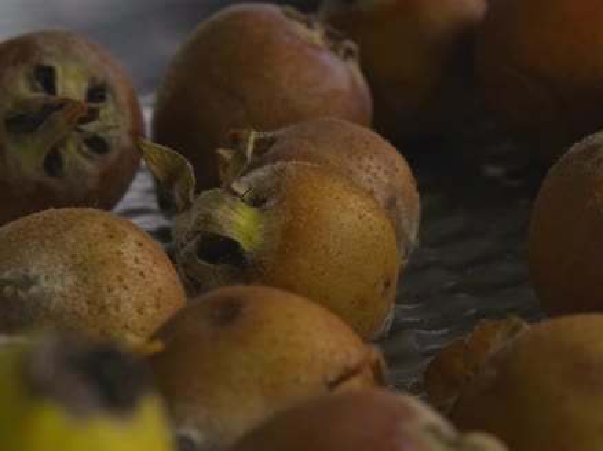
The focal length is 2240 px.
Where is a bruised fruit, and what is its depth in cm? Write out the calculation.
Position in the image: (284, 235)
Edge pixels: (146, 161), (397, 277)
Size in the image = √((397 - 146)² + (277 - 161)²) = 277 px
Physical size ≈ 4.3 cm
Depth = focal length × physical size / size in the image = 2240 × 4.3 / 277 = 34.8 cm
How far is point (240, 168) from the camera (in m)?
0.351
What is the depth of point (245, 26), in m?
0.428
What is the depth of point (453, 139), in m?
0.498
